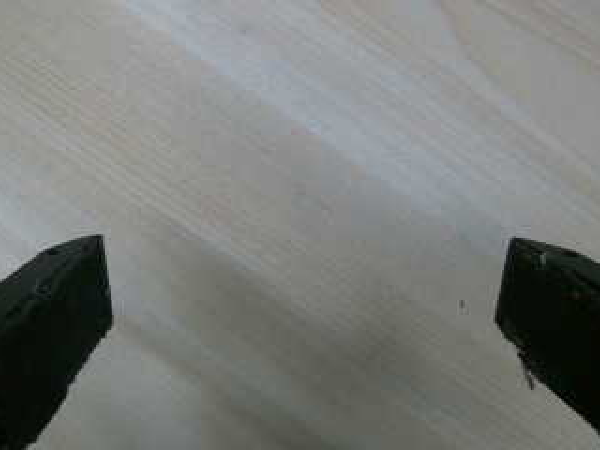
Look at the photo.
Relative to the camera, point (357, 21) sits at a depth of 14.1 centimetres.
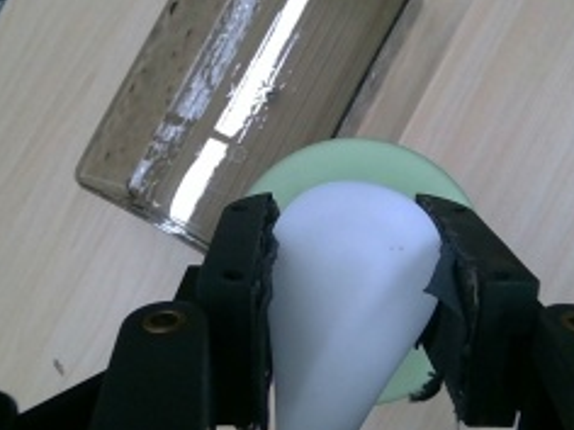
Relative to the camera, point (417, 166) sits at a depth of 14.2 centimetres.
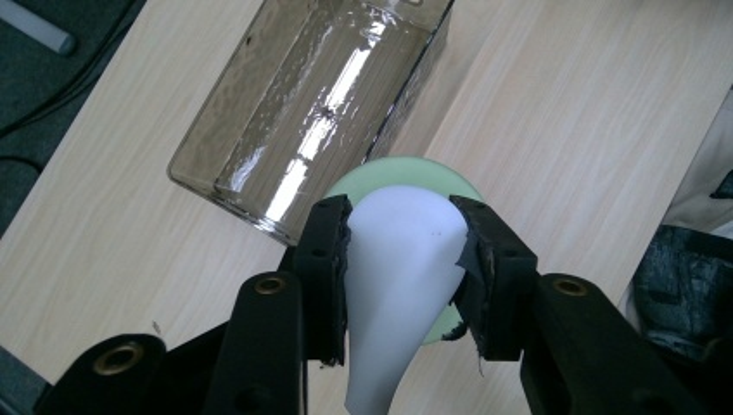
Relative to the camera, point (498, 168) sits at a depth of 36.6 centimetres.
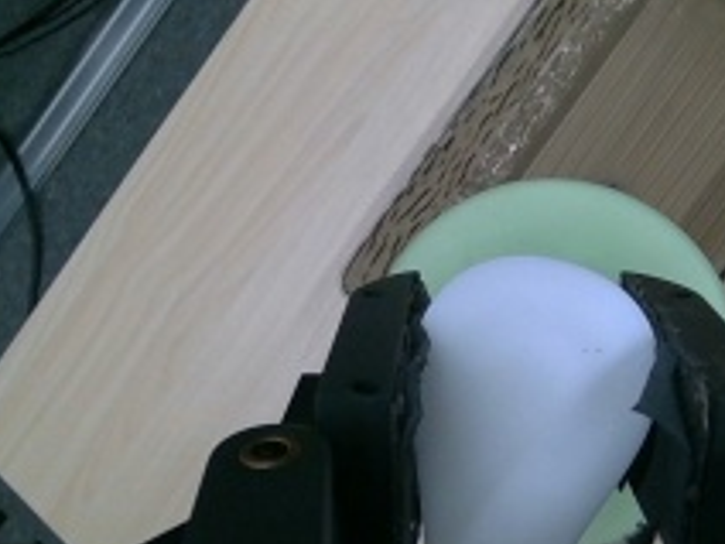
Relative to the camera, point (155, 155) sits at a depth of 51.5 centimetres.
